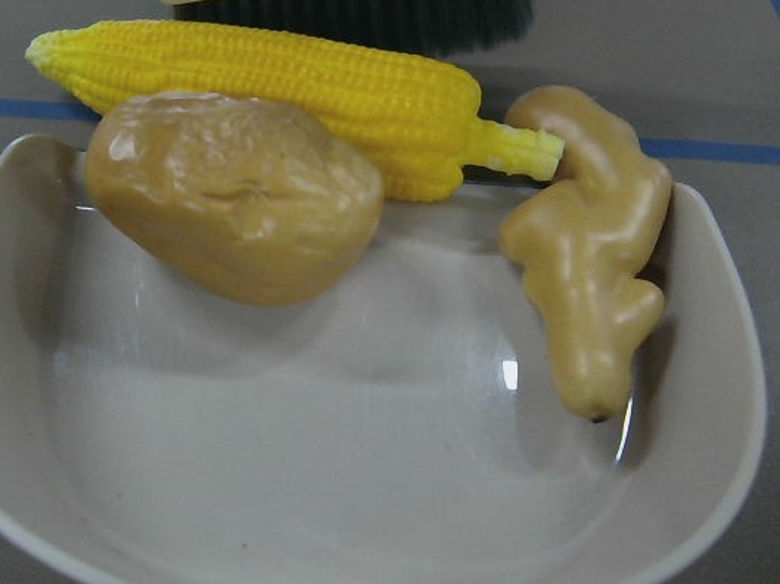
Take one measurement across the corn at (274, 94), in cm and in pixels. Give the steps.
Physical span ≈ 19.8 cm
Edge pixels: (39, 35), (557, 165)
Apparent span = √((557 - 39)² + (165 - 35)²) = 534 px
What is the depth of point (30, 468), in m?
0.200
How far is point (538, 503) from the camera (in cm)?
19.9
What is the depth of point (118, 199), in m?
0.202
